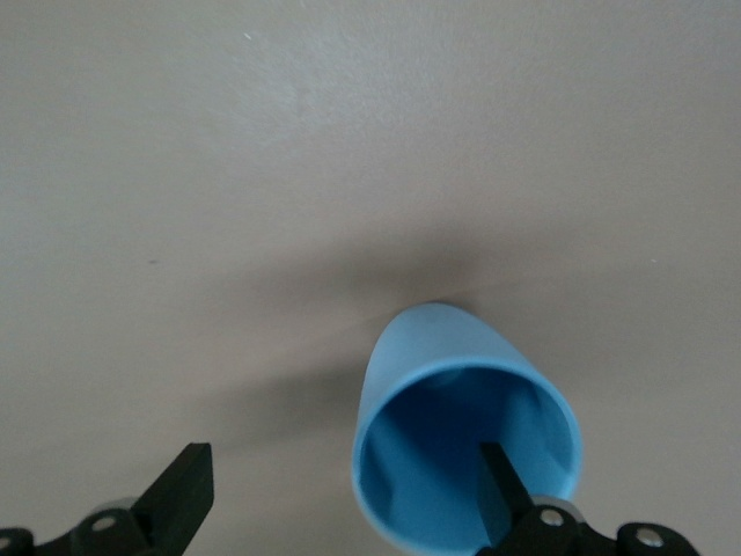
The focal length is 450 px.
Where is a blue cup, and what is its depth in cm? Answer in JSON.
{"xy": [448, 388], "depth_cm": 25.0}
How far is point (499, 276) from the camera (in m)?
0.237
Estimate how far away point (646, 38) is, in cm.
20.6
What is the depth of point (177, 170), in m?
0.219
